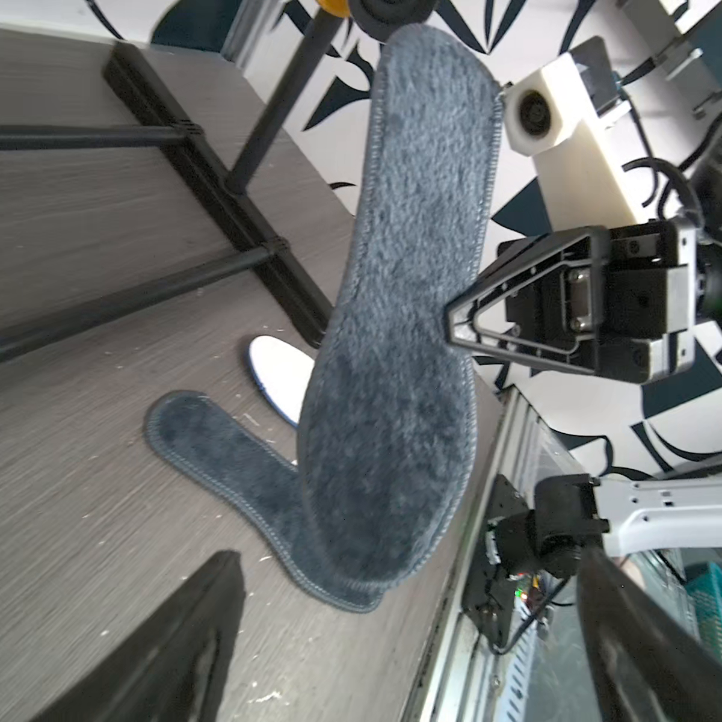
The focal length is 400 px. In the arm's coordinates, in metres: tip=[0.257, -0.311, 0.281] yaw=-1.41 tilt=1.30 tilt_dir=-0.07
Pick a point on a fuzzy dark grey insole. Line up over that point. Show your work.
Fuzzy dark grey insole: pixel (354, 515)
Where the gripper would land: (125, 681)
Gap right in the image ≈ 0.038 m
Gap up in the image ≈ 0.048 m
Image right, in the arm's axes = (cos(yaw), sin(yaw)) = (cos(-1.41), sin(-1.41)) = (0.160, -0.987)
Image up, in the arm's axes = (-sin(yaw), cos(yaw)) = (0.987, 0.160)
Move = gap right · image right + gap up · image up = 0.038 · (0.160, -0.987) + 0.048 · (0.987, 0.160) = (0.053, -0.030) m
New position = tip + move = (0.257, -0.311) + (0.053, -0.030) = (0.310, -0.341) m
Distance to move = √(0.053² + (-0.030)²) = 0.061 m
Lined up already (within 0.02 m)? 0.061 ≥ 0.02, so no
